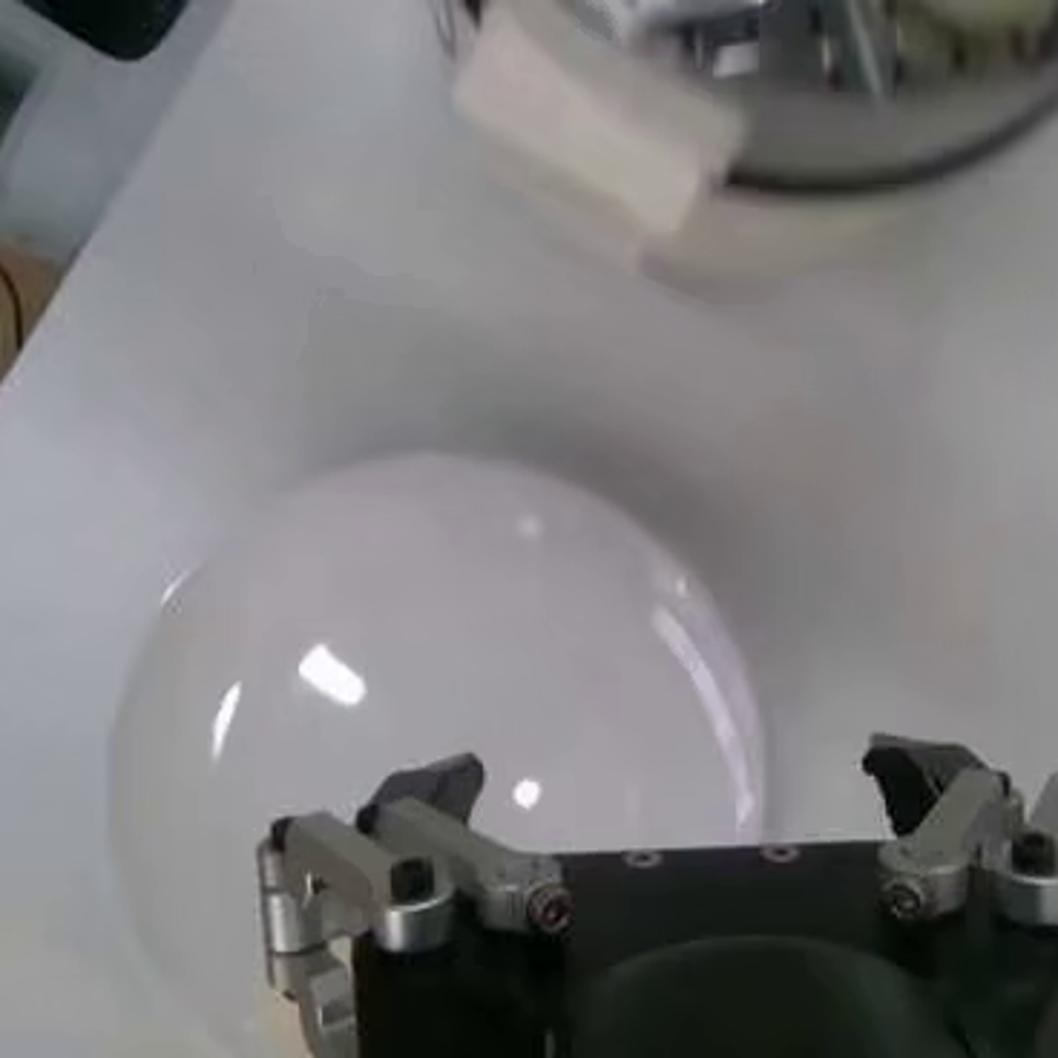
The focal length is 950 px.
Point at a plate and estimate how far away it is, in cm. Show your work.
Position in the image: (421, 720)
Edges: (113, 797), (711, 601)
Size in the image = √((711 − 113)² + (797 − 601)²) = 629 px
Physical size ≈ 30.2 cm
Distance = focal length × physical size / size in the image = 950 × 30.2 / 629 = 45.6 cm
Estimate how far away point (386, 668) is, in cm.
46.3
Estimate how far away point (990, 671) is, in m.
0.52
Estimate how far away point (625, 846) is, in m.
0.48
